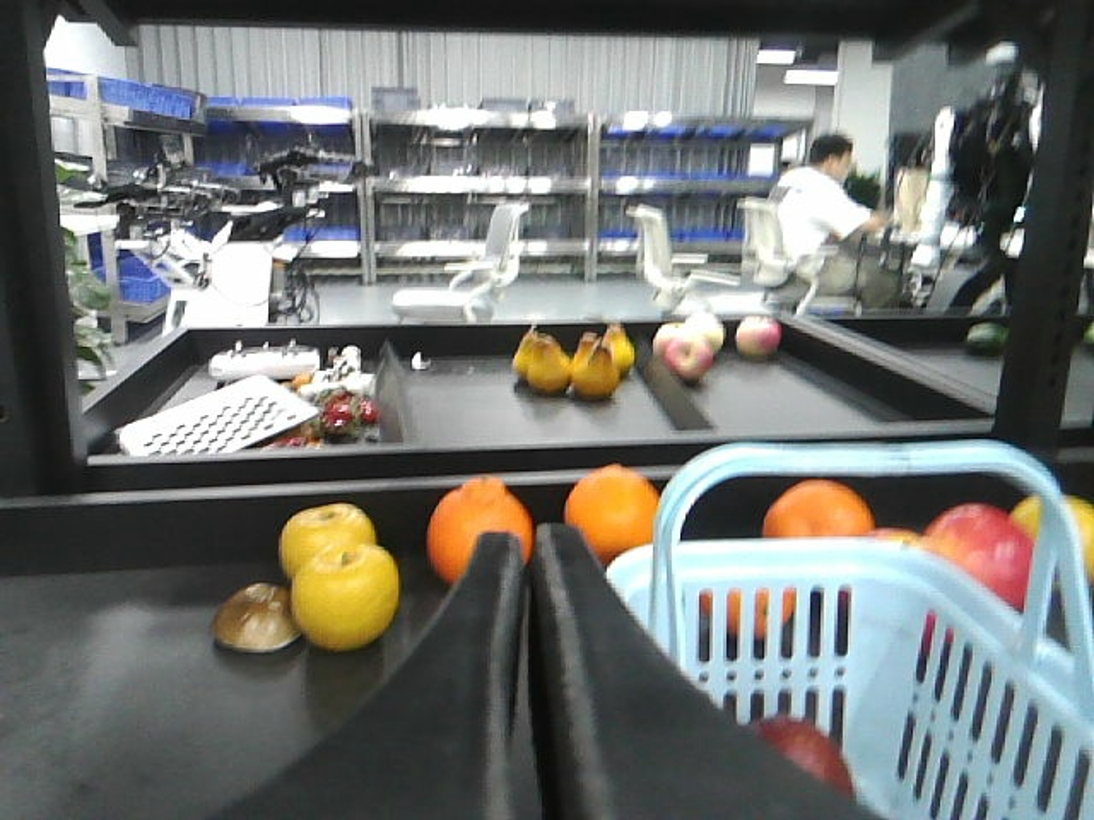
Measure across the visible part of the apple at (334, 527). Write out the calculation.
Actual size ≈ 7.6 cm
Edges: (279, 551), (365, 514)
Size in the image = √((365 − 279)² + (551 − 514)²) = 94 px
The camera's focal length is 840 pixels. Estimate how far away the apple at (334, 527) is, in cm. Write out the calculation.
Distance = focal length × actual size / size in the image = 840 × 7.6 / 94 = 67.9 cm
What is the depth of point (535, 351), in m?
1.343
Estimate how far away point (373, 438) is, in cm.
112.5
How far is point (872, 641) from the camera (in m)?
0.484
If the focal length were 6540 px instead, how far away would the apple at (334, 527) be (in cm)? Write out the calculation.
Distance = focal length × actual size / size in the image = 6540 × 7.6 / 94 = 528.8 cm
